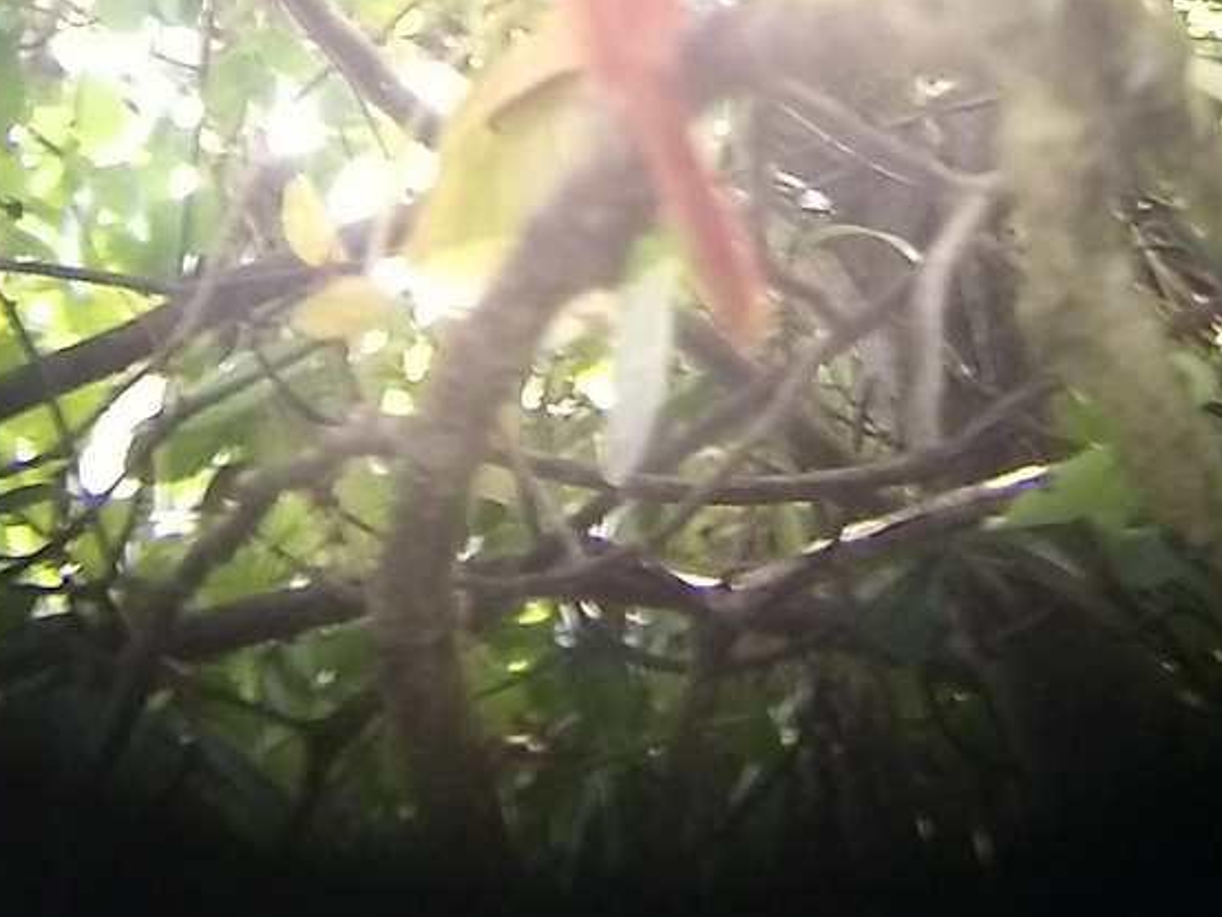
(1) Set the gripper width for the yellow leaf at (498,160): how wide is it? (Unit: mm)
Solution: 37 millimetres
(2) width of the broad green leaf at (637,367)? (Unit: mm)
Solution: 19 millimetres
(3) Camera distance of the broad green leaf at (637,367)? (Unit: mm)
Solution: 781 millimetres
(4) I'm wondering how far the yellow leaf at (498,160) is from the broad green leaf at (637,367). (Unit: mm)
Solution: 79 millimetres
